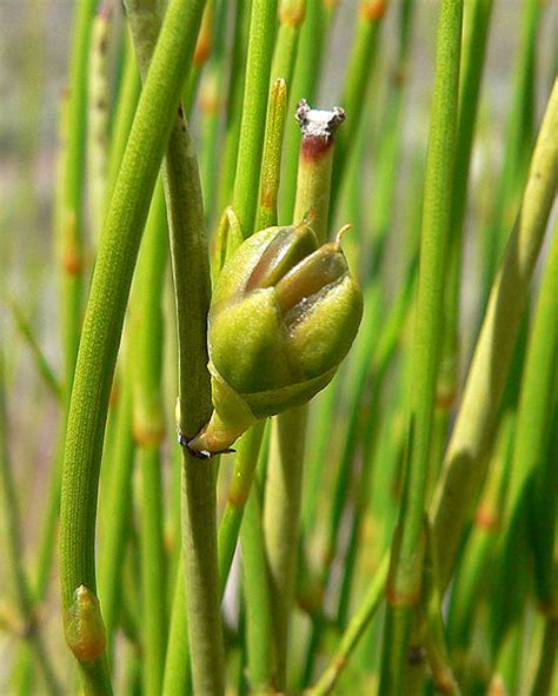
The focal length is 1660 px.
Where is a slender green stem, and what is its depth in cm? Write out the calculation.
Location: (190, 377)
Endpoints: (157, 5), (213, 693)
Size in pixels = √((213 - 157)² + (693 - 5)²) = 690 px
Physical size ≈ 3.4 cm
Depth = focal length · physical size / size in pixels = 1660 · 3.4 / 690 = 8.2 cm
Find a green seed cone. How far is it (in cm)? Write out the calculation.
Location: (276, 330)
Endpoints: (214, 452), (341, 231)
Size in pixels = √((341 - 214)² + (452 - 231)²) = 255 px
Physical size ≈ 1.2 cm
Depth = focal length · physical size / size in pixels = 1660 · 1.2 / 255 = 7.8 cm
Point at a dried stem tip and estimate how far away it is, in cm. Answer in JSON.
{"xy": [318, 120], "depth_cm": 8.7}
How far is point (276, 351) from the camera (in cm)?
7.8
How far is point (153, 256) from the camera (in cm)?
10.9
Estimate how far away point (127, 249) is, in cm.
7.5
